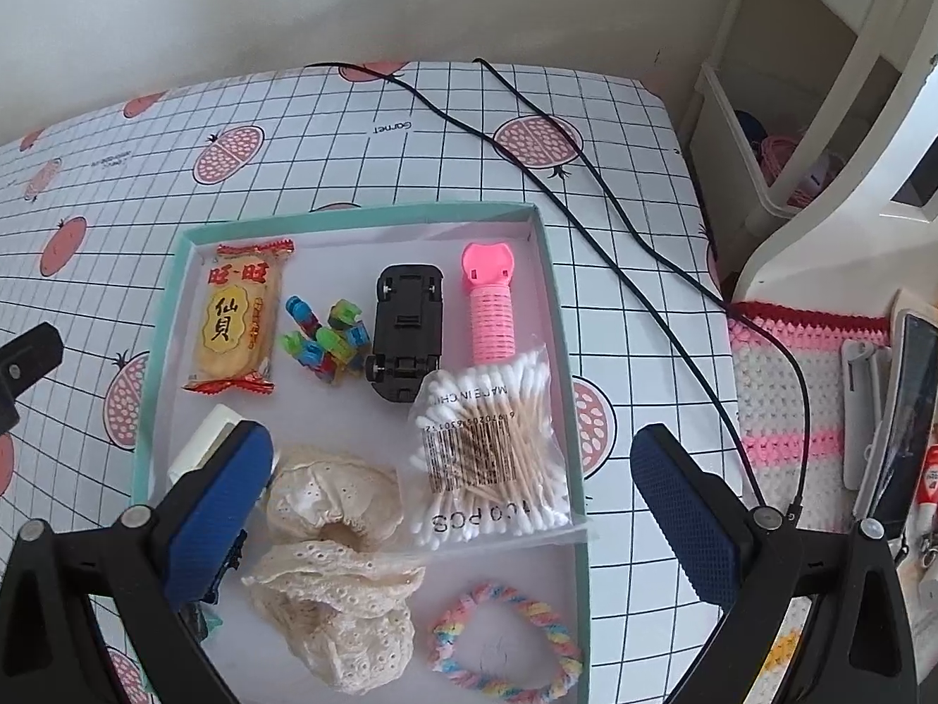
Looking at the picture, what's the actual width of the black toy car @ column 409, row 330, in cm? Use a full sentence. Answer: For the black toy car @ column 409, row 330, the width is 3.4 centimeters.
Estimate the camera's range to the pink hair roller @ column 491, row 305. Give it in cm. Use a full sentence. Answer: In camera coordinates, the pink hair roller @ column 491, row 305 has a depth of 21.9 centimeters.
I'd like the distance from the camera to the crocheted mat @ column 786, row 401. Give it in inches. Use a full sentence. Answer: The range from the camera to the crocheted mat @ column 786, row 401 is 8.5 inches.
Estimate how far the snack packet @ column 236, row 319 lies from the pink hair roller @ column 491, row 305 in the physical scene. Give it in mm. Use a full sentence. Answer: Going straight from the pink hair roller @ column 491, row 305 to the snack packet @ column 236, row 319 covers 139 millimeters.
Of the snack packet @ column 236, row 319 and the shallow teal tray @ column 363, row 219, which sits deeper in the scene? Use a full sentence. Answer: Between the snack packet @ column 236, row 319 and the shallow teal tray @ column 363, row 219, the one lying at greater depth is the shallow teal tray.
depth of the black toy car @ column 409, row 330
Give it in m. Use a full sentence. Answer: From where the picture was taken, the black toy car @ column 409, row 330 is about 0.216 meters away.
